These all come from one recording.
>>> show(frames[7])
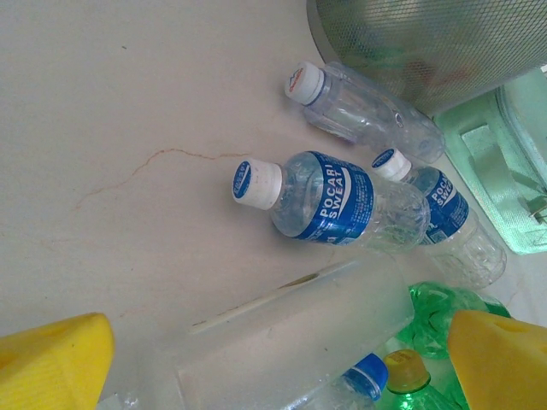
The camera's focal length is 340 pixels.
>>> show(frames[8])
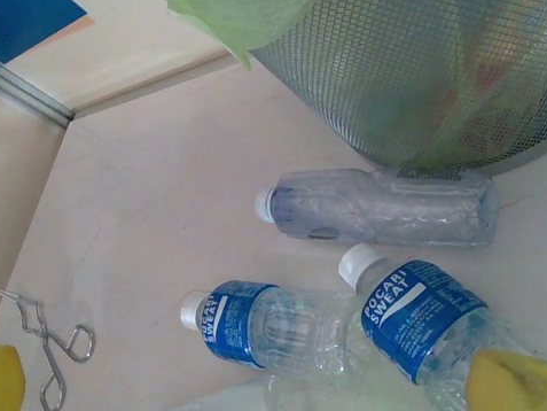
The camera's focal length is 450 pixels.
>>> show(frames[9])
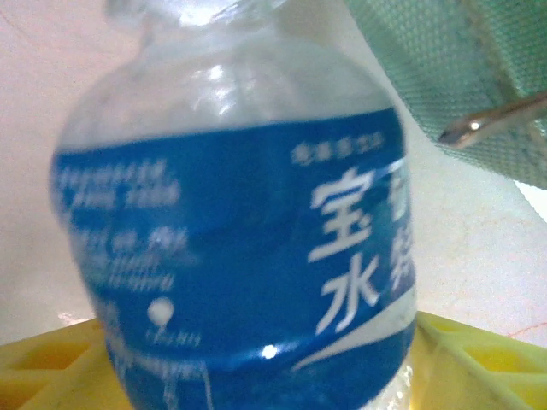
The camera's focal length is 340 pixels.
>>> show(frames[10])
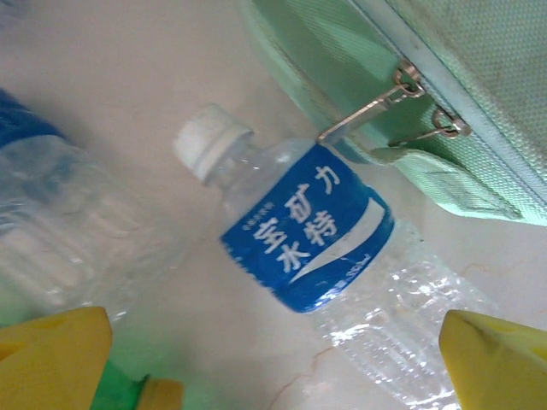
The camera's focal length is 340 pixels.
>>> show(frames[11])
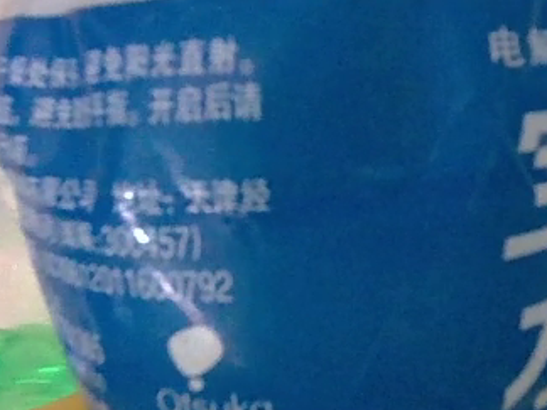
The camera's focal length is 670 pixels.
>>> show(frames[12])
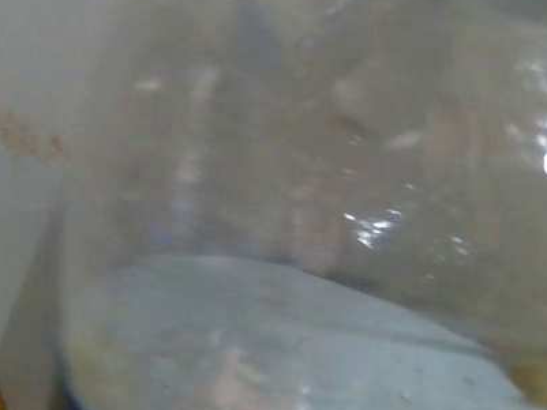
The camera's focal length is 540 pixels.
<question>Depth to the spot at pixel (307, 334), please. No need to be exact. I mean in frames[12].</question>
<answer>4 inches</answer>
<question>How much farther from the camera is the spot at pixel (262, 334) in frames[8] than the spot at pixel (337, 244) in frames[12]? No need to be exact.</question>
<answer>8 inches</answer>
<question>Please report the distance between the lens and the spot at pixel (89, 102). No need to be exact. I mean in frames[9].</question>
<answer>3 inches</answer>
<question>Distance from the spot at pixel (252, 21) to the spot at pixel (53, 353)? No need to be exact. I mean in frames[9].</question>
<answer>4 inches</answer>
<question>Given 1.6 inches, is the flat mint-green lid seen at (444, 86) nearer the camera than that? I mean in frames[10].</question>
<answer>No</answer>
